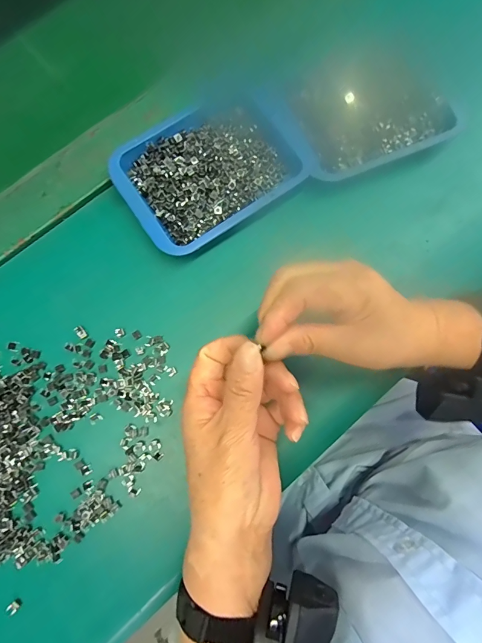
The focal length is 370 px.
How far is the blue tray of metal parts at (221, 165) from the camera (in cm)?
33.9
